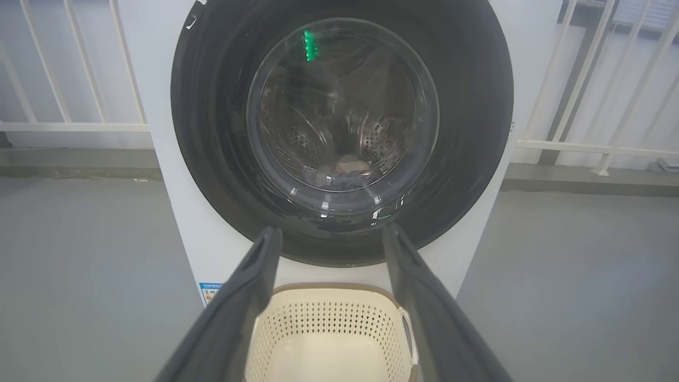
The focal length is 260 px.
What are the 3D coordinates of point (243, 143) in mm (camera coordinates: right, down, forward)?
(-150, -64, 407)

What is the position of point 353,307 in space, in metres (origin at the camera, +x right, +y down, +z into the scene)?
(0.030, 0.261, 0.549)

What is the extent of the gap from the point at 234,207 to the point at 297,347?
0.348 m

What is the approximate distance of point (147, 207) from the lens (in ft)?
2.977

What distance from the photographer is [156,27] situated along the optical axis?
1.059ft

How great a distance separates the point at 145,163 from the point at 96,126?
224mm

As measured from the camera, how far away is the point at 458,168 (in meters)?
0.398

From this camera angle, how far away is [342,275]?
53.4 cm

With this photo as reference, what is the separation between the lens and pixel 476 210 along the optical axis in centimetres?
47.6

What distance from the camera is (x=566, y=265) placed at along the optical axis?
79.3 cm

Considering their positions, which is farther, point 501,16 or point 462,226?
point 462,226

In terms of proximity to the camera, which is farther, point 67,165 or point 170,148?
point 67,165

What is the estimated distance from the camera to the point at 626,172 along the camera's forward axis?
3.512 feet

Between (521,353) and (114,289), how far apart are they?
954 mm

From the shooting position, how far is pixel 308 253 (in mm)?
452

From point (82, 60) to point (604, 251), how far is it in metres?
1.915

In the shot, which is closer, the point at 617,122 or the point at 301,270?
the point at 301,270

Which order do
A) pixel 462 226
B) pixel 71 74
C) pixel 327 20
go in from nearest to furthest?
pixel 327 20 < pixel 462 226 < pixel 71 74

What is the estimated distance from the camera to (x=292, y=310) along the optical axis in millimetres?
544

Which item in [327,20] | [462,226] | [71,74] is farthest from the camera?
[71,74]

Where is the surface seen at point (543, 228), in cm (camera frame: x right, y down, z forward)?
(78.2, 17.0, 97.1)

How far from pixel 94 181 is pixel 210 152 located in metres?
1.029

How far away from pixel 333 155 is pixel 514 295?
0.634 m
